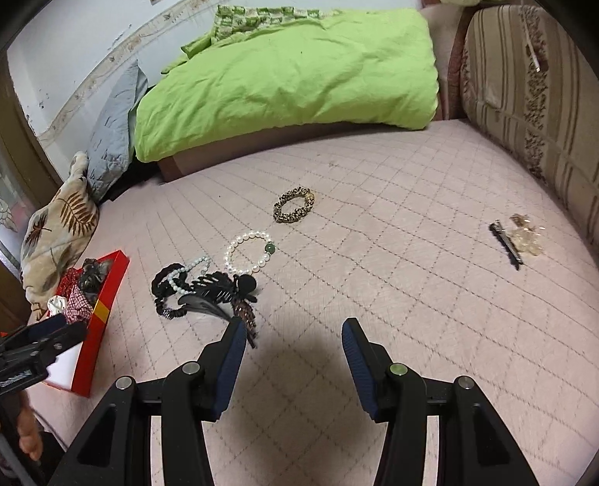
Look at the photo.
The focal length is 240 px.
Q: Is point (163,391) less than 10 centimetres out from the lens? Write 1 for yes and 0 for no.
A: 1
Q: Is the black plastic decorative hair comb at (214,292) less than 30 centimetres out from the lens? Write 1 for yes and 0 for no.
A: 1
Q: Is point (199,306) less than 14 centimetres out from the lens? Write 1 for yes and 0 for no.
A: 0
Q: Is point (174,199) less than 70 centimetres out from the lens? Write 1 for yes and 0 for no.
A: 1
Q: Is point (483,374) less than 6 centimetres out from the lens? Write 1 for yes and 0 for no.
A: 0
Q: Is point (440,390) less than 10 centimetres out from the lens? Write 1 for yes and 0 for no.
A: 1
